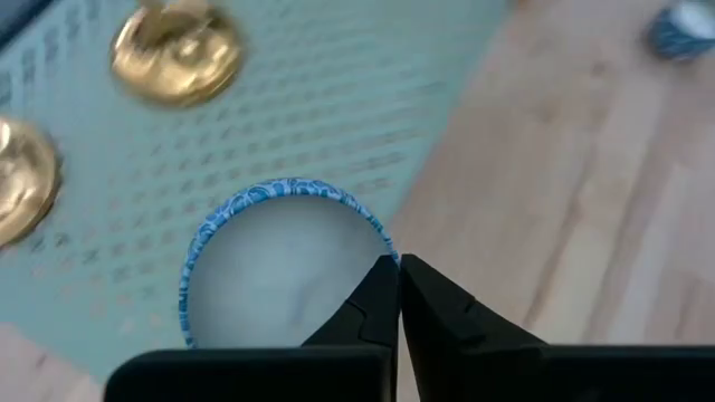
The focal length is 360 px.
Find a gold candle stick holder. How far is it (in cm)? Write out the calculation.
Location: (177, 49)
Edges: (112, 53), (242, 53)
Span in the image = 242 - 112 = 130 px
Actual span ~ 6.5 cm
Depth = focal length * actual span / span in the image = 360 * 6.5 / 130 = 18.0 cm
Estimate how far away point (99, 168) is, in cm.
16.9
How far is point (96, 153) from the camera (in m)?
0.171
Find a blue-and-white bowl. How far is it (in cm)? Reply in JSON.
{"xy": [288, 245], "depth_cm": 11.7}
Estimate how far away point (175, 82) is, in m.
0.176
